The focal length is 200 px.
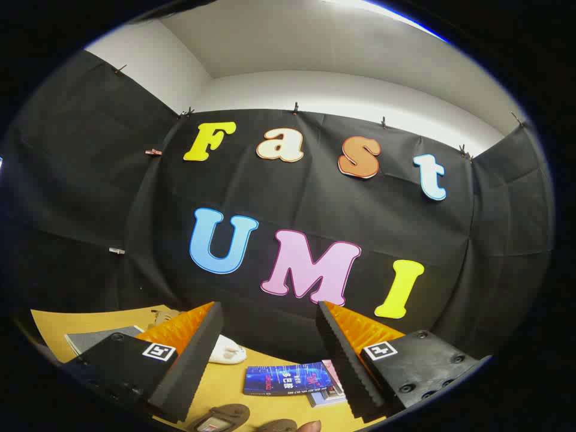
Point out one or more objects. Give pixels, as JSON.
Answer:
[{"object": "brown shoe", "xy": [220, 417]}, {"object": "yellow table", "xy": [226, 384]}, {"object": "blue book", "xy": [287, 379]}, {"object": "grey notebook", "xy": [100, 337]}]

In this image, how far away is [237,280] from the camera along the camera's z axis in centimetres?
78.4

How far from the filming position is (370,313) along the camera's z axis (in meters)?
0.676

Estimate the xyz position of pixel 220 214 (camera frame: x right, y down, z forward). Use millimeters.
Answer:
(-313, -10, 877)

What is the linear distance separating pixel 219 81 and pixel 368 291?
215.0 cm

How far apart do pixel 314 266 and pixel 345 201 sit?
339 millimetres

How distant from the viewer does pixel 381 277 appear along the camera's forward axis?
2.335 feet

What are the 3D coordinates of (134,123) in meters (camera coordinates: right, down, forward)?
(-0.960, -0.707, 0.829)

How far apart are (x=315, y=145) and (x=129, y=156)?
3.603ft

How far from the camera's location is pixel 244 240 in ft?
2.708

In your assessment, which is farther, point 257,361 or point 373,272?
point 373,272

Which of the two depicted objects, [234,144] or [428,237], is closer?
[428,237]

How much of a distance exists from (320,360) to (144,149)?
169.4cm

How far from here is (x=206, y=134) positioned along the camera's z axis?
1.055m

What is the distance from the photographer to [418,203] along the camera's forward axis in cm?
76.4

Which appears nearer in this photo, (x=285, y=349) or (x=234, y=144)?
(x=285, y=349)

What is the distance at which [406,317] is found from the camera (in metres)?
0.644

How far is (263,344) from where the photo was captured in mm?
687
